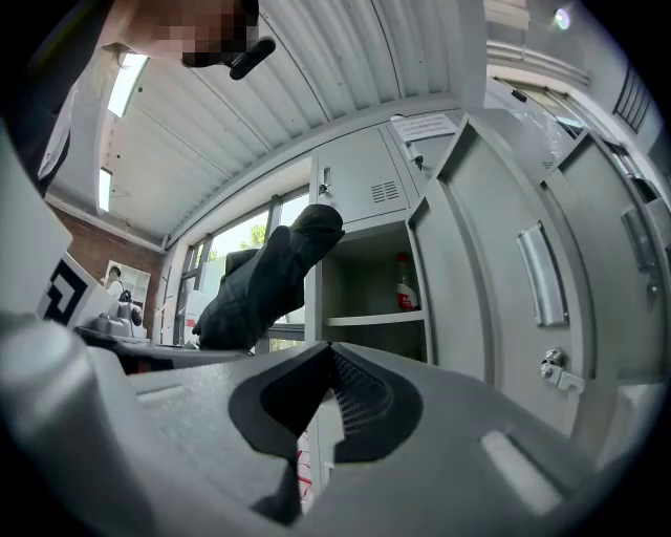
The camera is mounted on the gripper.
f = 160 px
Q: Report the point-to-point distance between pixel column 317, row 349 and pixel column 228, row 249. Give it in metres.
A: 2.54
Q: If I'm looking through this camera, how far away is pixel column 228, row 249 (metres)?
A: 2.08
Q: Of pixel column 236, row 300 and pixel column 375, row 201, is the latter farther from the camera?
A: yep
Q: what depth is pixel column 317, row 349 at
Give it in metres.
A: 0.10
